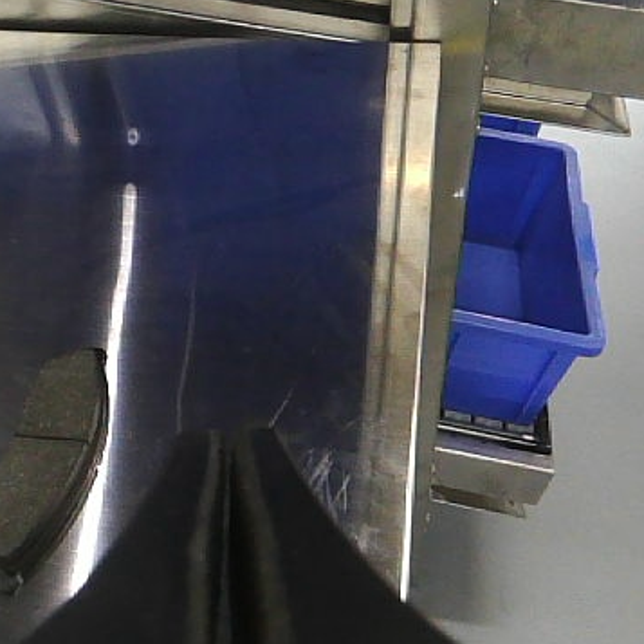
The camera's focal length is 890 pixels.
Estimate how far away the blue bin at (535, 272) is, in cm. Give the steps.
True size ≈ 36.7 cm
Endpoints: (517, 420), (551, 143)
Size in the image = √((551 - 517)² + (420 - 143)²) = 279 px
Distance = focal length × true size / size in the image = 890 × 36.7 / 279 = 117.1 cm
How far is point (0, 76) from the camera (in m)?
0.606
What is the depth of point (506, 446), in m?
1.038
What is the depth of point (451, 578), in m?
1.144
